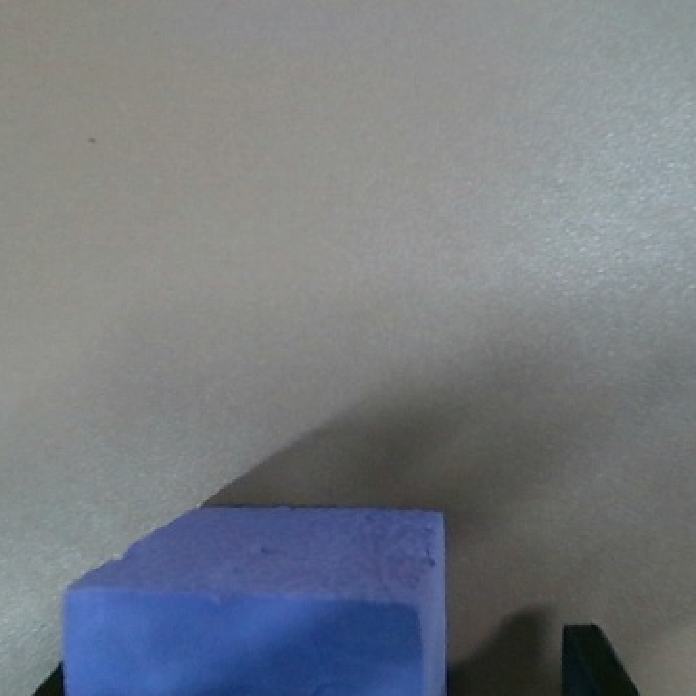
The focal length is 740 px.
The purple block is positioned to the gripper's left.
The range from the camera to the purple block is 10.9 centimeters.
